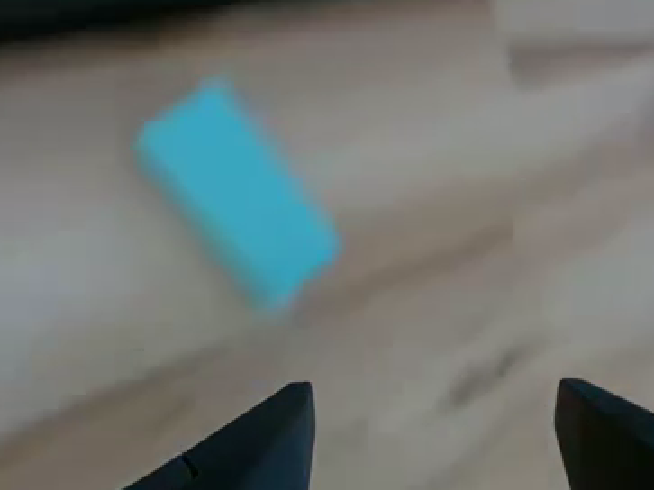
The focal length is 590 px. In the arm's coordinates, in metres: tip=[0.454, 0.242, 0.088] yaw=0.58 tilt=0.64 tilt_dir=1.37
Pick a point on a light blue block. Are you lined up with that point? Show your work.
Light blue block: pixel (240, 191)
Where the gripper would land if lowered vertically: (290, 388)
Gap right in the picture ~ -0.020 m
Gap up in the picture ~ 0.056 m
Picture right, in the arm's axes = (cos(yaw), sin(yaw)) = (cos(0.58), sin(0.58)) = (0.836, 0.548)
Picture up, in the arm's axes = (-sin(yaw), cos(yaw)) = (-0.548, 0.836)
Move = gap right * picture right + gap up * picture up = -0.020 * (0.836, 0.548) + 0.056 * (-0.548, 0.836) = (-0.047, 0.036) m
Goal = tip + move = (0.454, 0.242) + (-0.047, 0.036) = (0.407, 0.278) m
Length of the move = sqrt((-0.047)**2 + 0.036**2) = 0.059 m
Lined up (within 0.02 m)? 0.059 >= 0.02, so no
